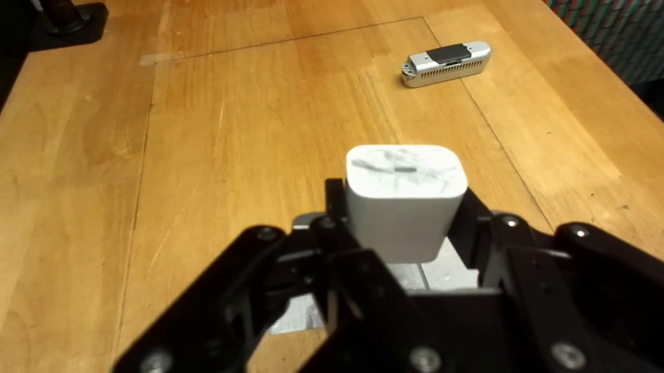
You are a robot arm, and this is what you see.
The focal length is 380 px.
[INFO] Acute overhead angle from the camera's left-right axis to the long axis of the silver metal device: 14 degrees
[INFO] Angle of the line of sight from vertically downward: 36 degrees
